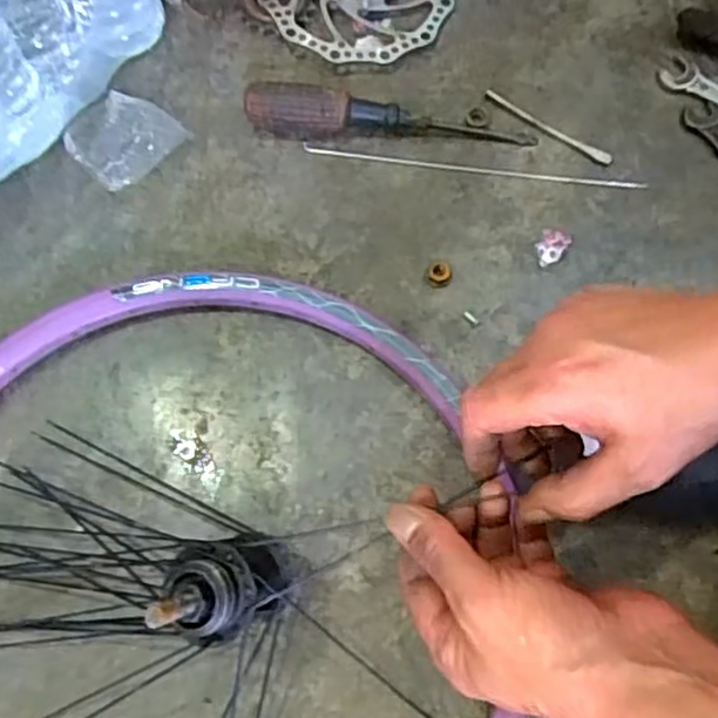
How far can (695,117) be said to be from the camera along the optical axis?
1.847ft

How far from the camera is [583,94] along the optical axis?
0.57m

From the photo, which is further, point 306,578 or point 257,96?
point 257,96

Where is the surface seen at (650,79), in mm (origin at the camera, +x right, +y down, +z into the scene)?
(224, -215, 576)

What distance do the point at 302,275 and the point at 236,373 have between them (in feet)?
0.28

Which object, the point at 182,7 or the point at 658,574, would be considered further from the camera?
the point at 182,7

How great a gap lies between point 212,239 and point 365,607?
0.28 m

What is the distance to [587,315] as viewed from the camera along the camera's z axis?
0.33 metres

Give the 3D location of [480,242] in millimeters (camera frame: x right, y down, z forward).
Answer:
(88, -84, 543)

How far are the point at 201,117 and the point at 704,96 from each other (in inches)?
15.05

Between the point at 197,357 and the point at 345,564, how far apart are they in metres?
0.17

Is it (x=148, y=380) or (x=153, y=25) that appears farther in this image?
(x=153, y=25)

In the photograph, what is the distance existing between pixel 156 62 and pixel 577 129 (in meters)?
0.33

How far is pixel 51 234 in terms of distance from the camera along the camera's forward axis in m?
0.55

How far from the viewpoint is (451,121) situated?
0.57m

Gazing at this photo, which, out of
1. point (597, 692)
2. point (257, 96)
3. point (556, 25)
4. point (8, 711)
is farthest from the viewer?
point (556, 25)

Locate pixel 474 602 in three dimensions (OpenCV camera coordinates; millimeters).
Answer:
(48, 102, 314)

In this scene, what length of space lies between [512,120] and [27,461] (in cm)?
42.1

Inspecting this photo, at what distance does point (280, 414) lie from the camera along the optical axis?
1.676ft

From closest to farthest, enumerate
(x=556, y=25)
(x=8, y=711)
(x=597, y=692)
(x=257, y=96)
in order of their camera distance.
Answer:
(x=597, y=692) → (x=8, y=711) → (x=257, y=96) → (x=556, y=25)

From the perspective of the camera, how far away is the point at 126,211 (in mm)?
551

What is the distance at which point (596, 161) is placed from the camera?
1.825ft

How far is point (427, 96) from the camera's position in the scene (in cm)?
57.6
